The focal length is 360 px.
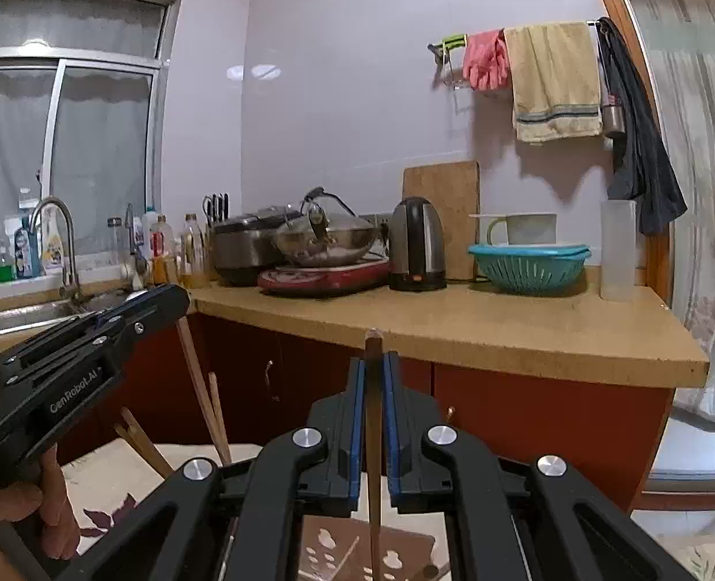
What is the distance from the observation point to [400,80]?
1.07 m

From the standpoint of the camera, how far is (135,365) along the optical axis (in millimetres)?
803

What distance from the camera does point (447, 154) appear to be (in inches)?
40.40

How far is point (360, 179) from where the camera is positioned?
1.24m

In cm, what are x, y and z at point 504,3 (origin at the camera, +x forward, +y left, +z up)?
(78.3, -46.4, 92.4)

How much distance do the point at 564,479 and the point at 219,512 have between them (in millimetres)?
77

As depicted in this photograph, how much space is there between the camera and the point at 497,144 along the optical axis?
923 millimetres

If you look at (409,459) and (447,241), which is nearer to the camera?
(409,459)

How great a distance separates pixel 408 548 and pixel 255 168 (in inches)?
66.23

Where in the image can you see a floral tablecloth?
(98, 502)

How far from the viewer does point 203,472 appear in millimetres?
67

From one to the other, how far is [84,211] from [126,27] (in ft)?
3.39

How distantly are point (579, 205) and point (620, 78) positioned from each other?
384 millimetres

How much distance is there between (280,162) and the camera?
1481 millimetres

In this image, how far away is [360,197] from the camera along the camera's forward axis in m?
1.25

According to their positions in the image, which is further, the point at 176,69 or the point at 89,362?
the point at 176,69

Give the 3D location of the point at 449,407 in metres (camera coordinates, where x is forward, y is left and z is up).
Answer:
(0.521, -0.142, -0.185)

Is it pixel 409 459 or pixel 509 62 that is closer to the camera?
pixel 409 459
